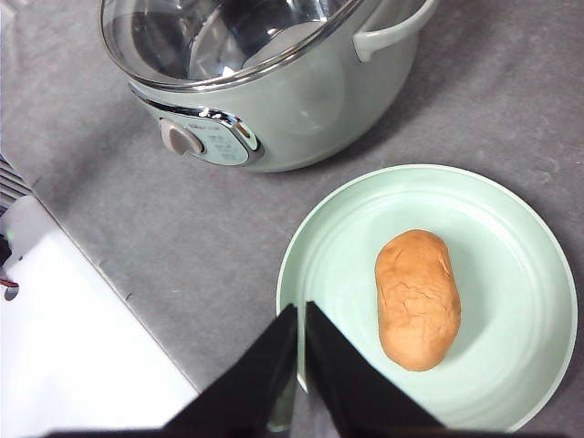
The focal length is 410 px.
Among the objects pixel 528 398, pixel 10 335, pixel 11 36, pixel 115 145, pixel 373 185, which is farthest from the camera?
pixel 11 36

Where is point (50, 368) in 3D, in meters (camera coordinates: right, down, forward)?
(-0.235, 0.142, 0.390)

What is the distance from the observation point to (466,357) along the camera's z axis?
0.281m

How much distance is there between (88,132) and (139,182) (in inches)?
4.66

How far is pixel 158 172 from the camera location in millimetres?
441

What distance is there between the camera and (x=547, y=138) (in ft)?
1.061

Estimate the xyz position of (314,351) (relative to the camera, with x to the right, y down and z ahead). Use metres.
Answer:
(0.003, 0.031, 0.095)

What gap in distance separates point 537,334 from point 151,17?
40.0 centimetres

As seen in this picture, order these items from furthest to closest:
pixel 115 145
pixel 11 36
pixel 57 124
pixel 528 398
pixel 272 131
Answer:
pixel 11 36
pixel 57 124
pixel 115 145
pixel 272 131
pixel 528 398

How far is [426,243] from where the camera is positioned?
277mm

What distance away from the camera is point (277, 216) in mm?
375

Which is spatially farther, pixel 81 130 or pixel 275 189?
pixel 81 130

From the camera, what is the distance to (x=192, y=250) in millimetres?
390

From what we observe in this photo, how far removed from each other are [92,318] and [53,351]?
0.162 ft

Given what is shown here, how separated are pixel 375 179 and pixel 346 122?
5.0cm

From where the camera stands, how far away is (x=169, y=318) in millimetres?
370

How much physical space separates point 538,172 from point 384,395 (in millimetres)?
300

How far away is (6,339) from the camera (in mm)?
421

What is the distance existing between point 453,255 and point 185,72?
0.985 feet

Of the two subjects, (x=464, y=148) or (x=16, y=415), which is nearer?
(x=464, y=148)

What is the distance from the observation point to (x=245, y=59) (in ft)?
1.402

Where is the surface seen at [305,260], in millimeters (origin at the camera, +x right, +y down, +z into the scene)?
(4, 34, 333)
